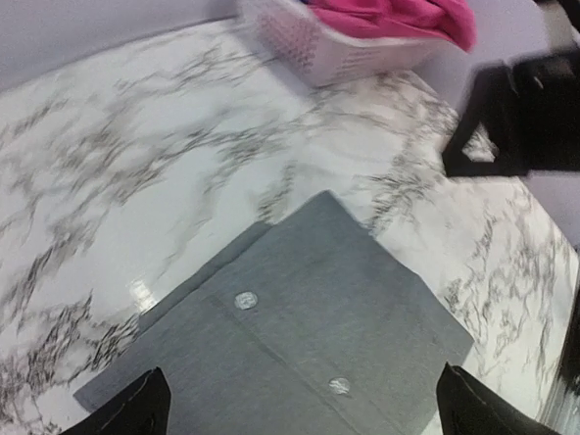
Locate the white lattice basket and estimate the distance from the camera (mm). (304, 48), 364 mm
